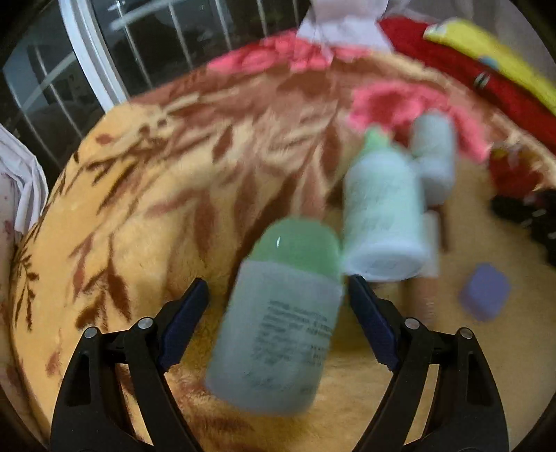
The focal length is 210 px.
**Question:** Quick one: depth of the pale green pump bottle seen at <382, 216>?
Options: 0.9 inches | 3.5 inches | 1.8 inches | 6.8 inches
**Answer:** 3.5 inches

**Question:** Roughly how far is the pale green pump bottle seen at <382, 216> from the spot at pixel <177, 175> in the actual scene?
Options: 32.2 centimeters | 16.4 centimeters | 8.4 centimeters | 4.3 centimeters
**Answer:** 16.4 centimeters

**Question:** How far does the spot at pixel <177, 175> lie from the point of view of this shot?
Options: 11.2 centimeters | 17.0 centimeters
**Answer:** 17.0 centimeters

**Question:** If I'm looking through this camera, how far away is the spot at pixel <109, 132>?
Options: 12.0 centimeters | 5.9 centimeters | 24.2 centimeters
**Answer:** 24.2 centimeters

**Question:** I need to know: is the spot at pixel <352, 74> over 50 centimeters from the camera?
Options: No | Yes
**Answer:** No

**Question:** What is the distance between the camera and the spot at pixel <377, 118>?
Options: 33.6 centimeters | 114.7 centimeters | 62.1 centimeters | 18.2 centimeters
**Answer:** 18.2 centimeters

